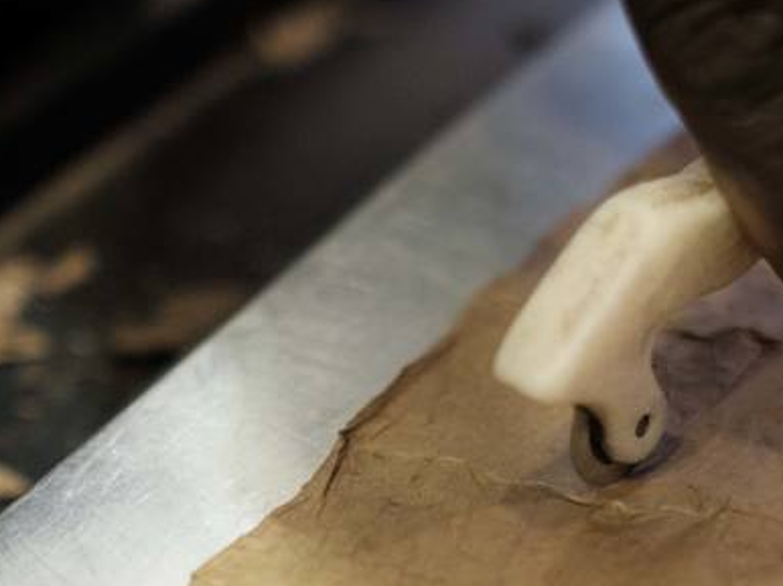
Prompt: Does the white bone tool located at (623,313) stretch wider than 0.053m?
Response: No

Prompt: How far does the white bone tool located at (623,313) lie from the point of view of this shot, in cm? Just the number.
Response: 34.6

